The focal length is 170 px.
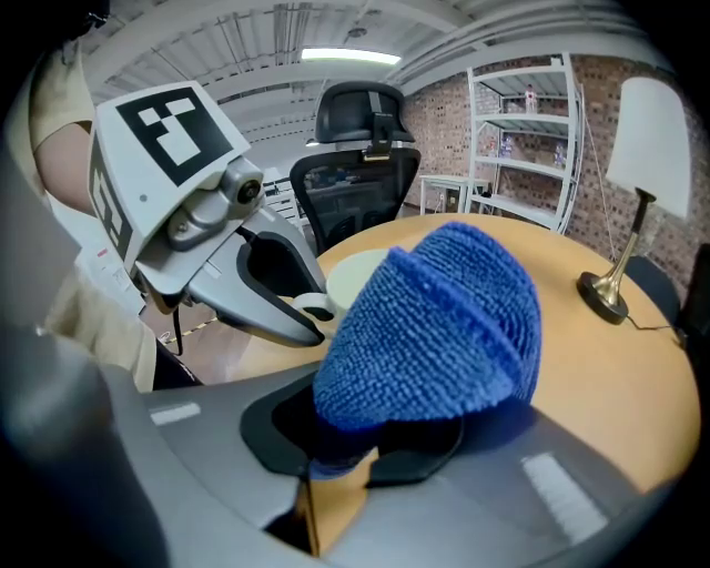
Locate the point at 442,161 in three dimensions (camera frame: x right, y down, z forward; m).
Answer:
(1.434, -1.922, 2.242)

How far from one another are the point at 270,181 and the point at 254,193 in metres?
2.61

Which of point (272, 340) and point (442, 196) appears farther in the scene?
point (442, 196)

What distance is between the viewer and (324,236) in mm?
710

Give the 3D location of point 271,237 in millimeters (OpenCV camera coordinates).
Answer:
(-65, -31, 121)

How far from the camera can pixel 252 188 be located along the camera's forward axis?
9.1 cm

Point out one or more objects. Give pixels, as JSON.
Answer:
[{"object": "fluffy blue cloth", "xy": [438, 328]}]

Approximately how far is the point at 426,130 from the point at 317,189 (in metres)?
3.13

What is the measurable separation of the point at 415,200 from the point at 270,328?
3.79 metres

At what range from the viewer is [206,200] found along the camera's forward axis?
0.07 m

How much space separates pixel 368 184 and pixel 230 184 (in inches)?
23.40

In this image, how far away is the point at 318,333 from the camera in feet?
0.41

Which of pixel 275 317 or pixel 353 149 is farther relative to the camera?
pixel 353 149

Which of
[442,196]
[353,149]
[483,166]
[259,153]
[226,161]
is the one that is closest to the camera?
[226,161]

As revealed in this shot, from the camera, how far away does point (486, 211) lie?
5.920ft

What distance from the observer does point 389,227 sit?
1.515 ft

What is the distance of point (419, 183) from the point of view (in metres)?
2.92

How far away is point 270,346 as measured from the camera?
0.19m
